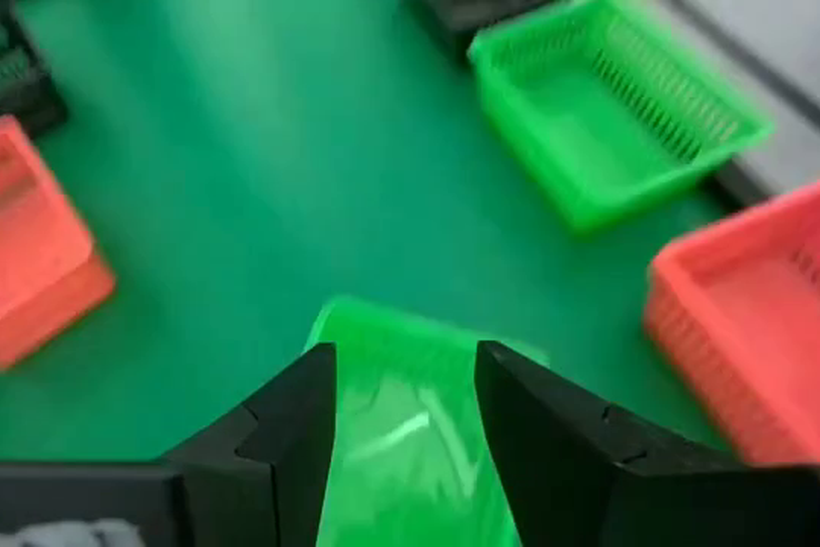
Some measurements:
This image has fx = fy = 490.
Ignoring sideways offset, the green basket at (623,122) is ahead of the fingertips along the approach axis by 0.266 meters.
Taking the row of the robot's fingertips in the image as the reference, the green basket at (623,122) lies above it.
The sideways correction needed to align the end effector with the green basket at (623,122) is 0.176 meters to the right.
